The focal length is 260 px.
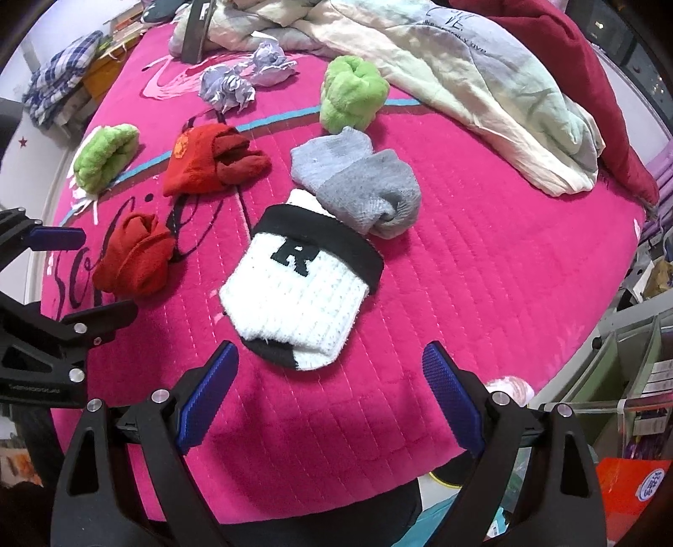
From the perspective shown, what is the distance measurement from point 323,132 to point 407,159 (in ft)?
0.264

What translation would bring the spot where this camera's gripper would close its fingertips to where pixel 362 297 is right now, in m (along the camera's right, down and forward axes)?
(0.015, -0.026, 0.004)

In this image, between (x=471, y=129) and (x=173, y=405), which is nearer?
(x=173, y=405)

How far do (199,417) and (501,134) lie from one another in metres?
0.324

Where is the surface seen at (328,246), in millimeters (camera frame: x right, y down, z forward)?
(-1, -15, 128)

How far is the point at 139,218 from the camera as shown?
0.407 ft

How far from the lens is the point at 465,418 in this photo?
0.069 m

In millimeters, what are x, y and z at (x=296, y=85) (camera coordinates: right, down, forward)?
(-43, -234, 251)

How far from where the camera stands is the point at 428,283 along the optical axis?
0.554ft

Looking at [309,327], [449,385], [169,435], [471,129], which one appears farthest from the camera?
[471,129]

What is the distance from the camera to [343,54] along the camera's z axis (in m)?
0.267

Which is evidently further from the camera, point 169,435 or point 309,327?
point 309,327

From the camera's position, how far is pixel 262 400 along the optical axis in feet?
0.465

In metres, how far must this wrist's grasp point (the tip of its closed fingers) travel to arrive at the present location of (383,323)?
0.045

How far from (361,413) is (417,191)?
136mm

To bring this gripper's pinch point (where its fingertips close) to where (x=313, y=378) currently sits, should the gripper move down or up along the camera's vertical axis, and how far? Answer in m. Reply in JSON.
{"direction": "down", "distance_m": 0.025}

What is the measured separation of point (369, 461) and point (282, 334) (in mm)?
109

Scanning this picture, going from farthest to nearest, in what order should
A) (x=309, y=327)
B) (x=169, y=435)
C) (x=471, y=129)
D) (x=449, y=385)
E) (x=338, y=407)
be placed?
(x=471, y=129)
(x=338, y=407)
(x=309, y=327)
(x=449, y=385)
(x=169, y=435)

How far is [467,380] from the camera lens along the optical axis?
81 mm

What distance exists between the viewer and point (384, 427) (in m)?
0.143

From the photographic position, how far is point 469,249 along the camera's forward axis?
0.179 meters

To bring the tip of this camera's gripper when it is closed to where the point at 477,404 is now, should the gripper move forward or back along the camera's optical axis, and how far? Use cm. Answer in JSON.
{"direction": "back", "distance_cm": 6.1}

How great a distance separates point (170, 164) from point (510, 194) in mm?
315

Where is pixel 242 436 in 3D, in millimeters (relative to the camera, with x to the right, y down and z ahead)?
(-56, 101, 134)

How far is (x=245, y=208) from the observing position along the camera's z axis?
0.590 feet

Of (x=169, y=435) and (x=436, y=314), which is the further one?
(x=436, y=314)

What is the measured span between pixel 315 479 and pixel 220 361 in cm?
11.0
